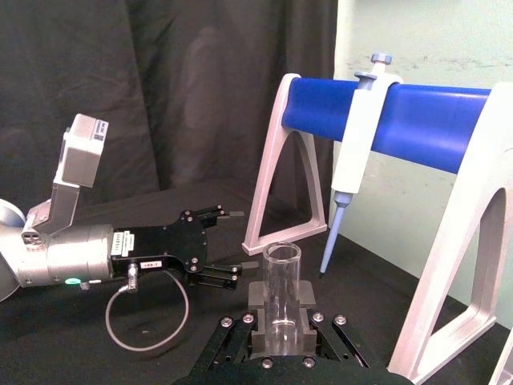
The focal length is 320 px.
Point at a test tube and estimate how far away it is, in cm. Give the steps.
Position in the image: (282, 256)
Edge pixels: (264, 298), (298, 298)
Size in pixels = 298 - 264 = 34 px
Physical size ≈ 1.6 cm
Distance from the camera = focal length × physical size / size in pixels = 320 × 1.6 / 34 = 15.1 cm
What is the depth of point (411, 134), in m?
0.292
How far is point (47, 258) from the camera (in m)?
0.288
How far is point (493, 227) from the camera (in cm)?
29.6
